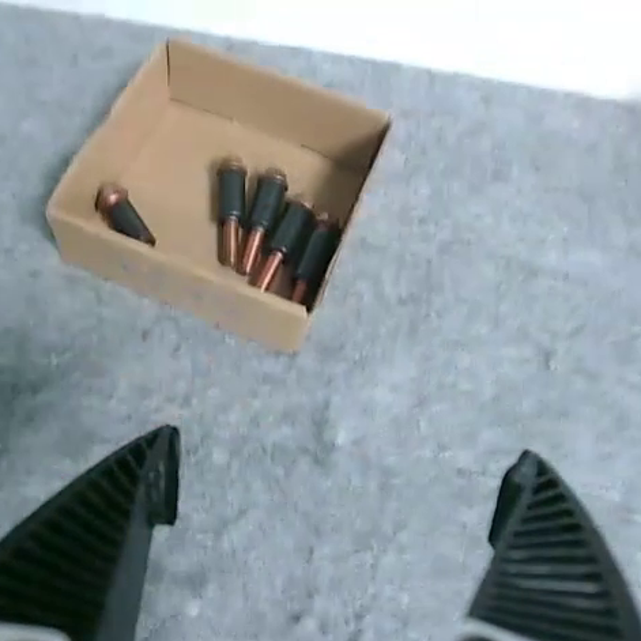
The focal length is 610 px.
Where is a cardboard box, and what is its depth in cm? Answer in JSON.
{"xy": [196, 105], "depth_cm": 42.8}
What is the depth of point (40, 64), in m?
0.441
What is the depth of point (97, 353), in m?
0.346
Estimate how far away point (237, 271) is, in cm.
37.4
